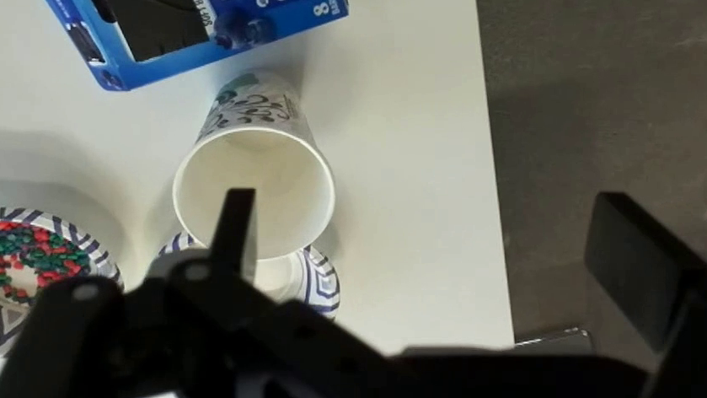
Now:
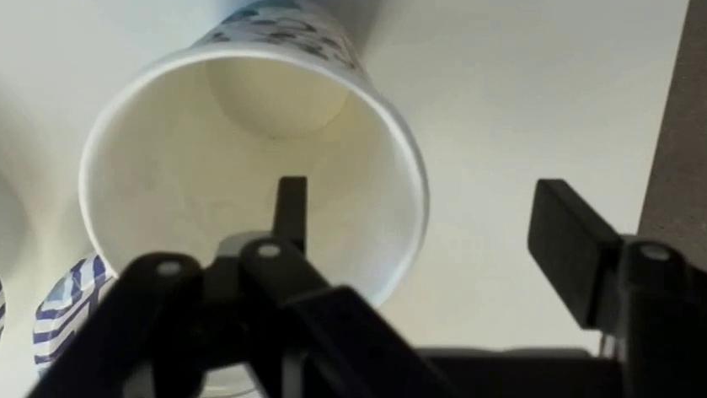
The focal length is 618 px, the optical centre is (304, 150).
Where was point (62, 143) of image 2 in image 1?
[137, 180]
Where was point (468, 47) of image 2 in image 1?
[362, 76]
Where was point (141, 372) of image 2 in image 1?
on the gripper
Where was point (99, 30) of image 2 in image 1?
[147, 111]
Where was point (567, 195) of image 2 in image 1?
on the gripper
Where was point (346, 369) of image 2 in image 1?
on the gripper
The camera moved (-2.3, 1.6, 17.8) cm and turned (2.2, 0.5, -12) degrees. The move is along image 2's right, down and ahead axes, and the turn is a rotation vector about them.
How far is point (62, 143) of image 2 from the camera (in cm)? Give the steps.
In image 1: (137, 180)
Lens distortion: small
Without the rotation = (137, 180) rotated by (-2.2, -0.5, 12) degrees = (126, 168)
Disparity in x = 126 − 62 = 64 px
Pixels from centre = 126 − 304 = -178 px
Depth = (focal length × move right − pixels from centre × move ahead) / disparity = (618 × (-2.3) − (-178) × 17.8) / 64 = (-1421.4 − (-3168.4)) / 64 = 1747 / 64 = 27.3 cm
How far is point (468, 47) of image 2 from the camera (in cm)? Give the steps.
In image 1: (362, 76)
Lens distortion: small
Without the rotation = (362, 76) rotated by (-2.2, -0.5, 12) degrees = (368, 113)
Disparity in x = 368 − 468 = -100 px
Pixels from centre = 368 − 304 = 64 px
Depth = (focal length × move right − pixels from centre × move ahead) / disparity = (618 × (-2.3) − 64 × 17.8) / (-100) = (-1421.4 − 1139.2) / (-100) = -2560.6 / (-100) = 25.6 cm
